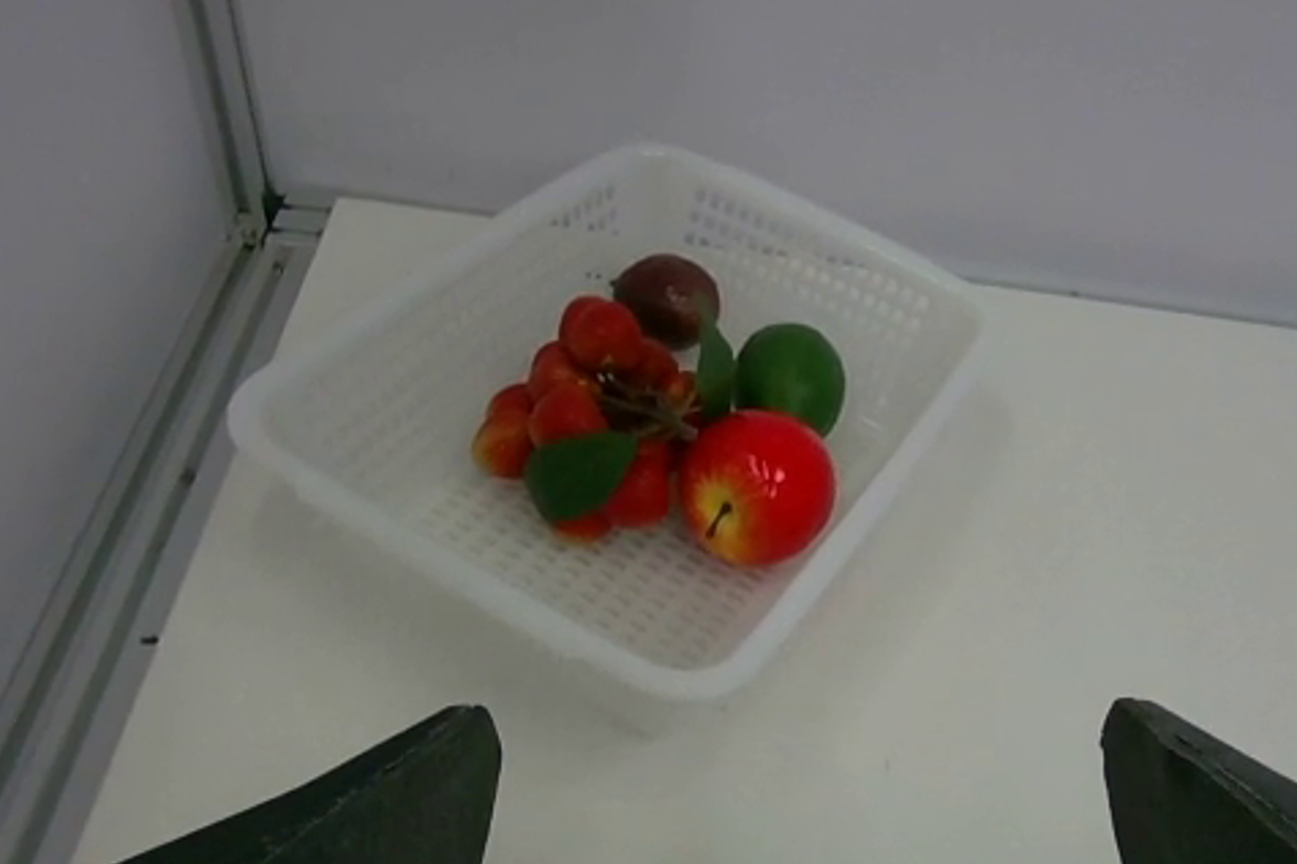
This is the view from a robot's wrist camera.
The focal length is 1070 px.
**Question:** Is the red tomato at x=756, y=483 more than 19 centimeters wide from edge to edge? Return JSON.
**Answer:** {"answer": false}

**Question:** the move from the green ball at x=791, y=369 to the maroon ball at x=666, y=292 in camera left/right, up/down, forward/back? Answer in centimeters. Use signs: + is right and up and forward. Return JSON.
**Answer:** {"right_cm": -7.6, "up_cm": 5.4, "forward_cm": 3.9}

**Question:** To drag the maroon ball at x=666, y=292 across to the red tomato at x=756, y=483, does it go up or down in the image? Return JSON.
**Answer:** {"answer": "down"}

